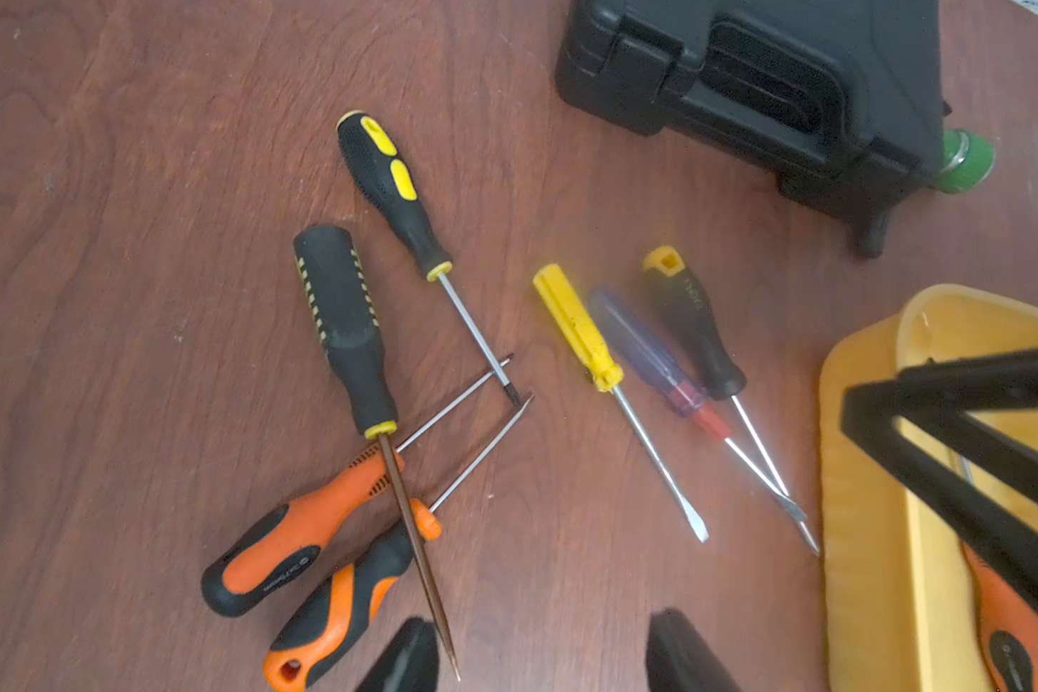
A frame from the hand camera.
Prompt: Starting at the yellow screwdriver near (x=560, y=299) in the picture, which direction, right or left, leads horizontally to the studded black screwdriver near (x=328, y=260)?
Response: left

Prompt: If the yellow screwdriver near (x=560, y=299) stays put and the studded black screwdriver near (x=328, y=260) is nudged so they touch, which way is the studded black screwdriver near (x=328, y=260) nudged, right or left, as the camera sees it?
Response: right

Prompt: Suppose the wrist-camera picture is spun 180 degrees. Of the orange-handled screwdriver near (x=282, y=544) or the studded black screwdriver near (x=328, y=260), which ends up closer to the image's top?
Response: the orange-handled screwdriver

Prompt: If this photo were cropped to just its right half, would most of the orange-handled screwdriver near (x=282, y=544) survive the crop?
Response: no

